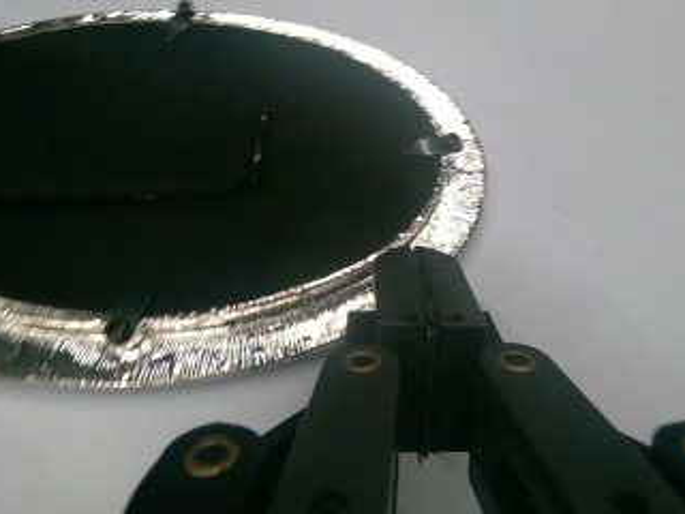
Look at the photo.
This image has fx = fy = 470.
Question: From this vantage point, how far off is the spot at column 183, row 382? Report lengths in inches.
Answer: 3.4 in.

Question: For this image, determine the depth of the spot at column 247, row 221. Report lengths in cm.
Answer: It's 10.3 cm away.

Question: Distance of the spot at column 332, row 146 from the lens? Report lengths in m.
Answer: 0.123 m.

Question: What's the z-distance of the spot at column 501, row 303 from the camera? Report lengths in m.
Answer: The camera is 0.117 m from the spot at column 501, row 303.

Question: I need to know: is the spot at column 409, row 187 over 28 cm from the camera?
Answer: No.

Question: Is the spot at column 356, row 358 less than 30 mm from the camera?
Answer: No.

